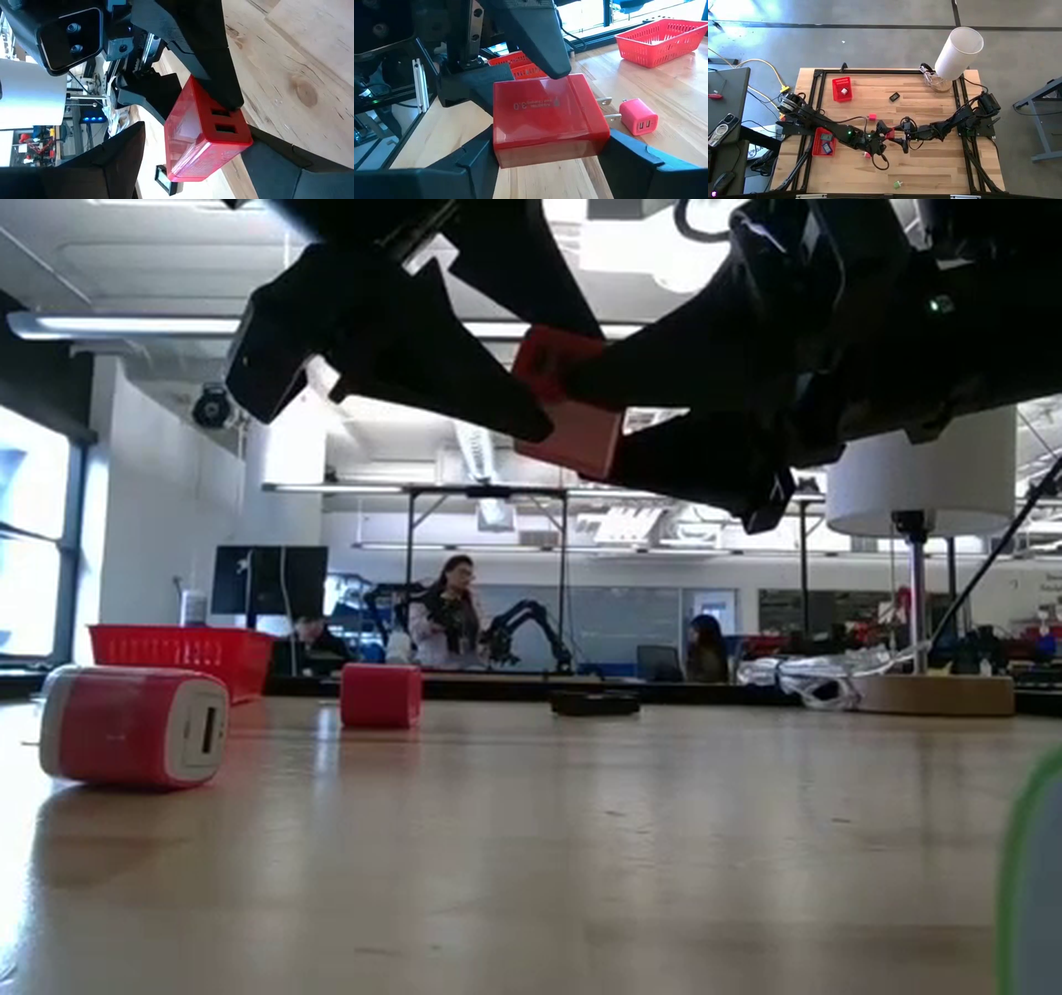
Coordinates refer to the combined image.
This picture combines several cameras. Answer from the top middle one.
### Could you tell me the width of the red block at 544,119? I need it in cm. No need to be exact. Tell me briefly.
5 centimeters or so.

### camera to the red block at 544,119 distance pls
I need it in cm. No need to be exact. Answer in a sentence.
The depth is 9 centimeters.

